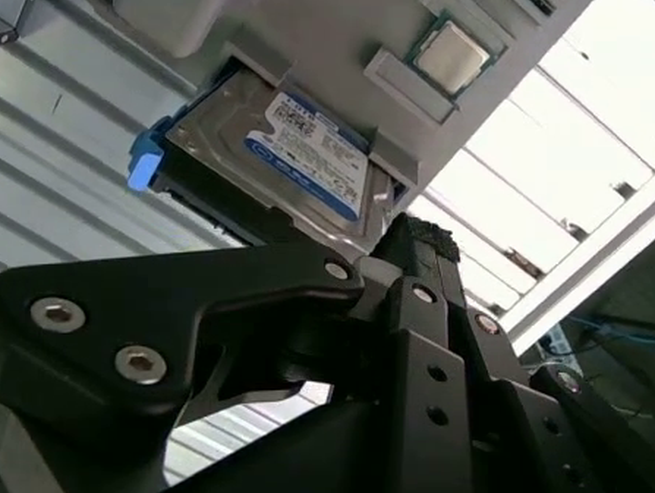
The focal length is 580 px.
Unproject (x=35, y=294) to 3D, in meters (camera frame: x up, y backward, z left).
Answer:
(-0.006, -0.077, 0.037)

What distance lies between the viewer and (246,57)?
309 millimetres

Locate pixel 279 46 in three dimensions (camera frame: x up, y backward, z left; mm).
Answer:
(112, -338, 26)

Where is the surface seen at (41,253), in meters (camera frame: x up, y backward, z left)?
(-0.005, -0.439, 0.206)

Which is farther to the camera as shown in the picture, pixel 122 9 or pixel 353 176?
pixel 353 176

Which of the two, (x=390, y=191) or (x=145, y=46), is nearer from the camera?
(x=390, y=191)

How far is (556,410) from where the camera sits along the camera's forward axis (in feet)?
0.30

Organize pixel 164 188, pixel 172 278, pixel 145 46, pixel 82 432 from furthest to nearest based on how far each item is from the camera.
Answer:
pixel 145 46 → pixel 164 188 → pixel 172 278 → pixel 82 432

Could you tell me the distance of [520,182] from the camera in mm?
368

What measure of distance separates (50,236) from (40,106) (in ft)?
0.31

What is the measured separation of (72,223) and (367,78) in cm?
23.1

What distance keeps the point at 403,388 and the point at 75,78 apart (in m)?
0.35

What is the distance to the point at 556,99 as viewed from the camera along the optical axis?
34.1 centimetres

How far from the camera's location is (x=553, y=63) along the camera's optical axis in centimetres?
33.2

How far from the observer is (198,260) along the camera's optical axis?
3.85 inches

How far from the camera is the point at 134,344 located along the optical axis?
0.08m

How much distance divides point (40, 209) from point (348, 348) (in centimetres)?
37.2

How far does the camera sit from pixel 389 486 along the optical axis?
2.60 inches

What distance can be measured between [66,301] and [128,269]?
0.01m

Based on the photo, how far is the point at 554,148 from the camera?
0.35 metres

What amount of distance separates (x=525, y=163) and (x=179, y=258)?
12.15 inches

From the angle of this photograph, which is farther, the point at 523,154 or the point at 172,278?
the point at 523,154

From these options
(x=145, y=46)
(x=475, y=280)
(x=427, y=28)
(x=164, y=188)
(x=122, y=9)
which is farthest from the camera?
(x=475, y=280)
